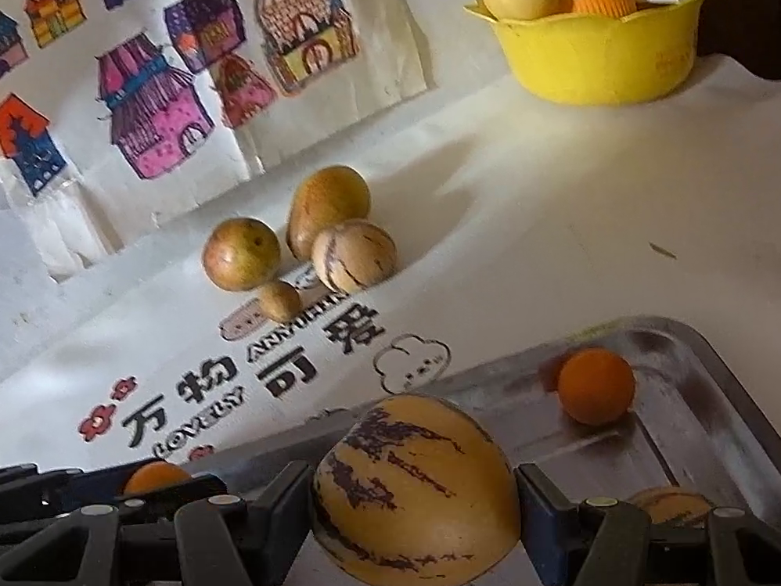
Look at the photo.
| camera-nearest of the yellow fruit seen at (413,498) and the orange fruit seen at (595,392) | The yellow fruit. |
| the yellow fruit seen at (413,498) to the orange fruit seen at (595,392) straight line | 6 inches. |
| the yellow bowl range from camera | 16 inches. |
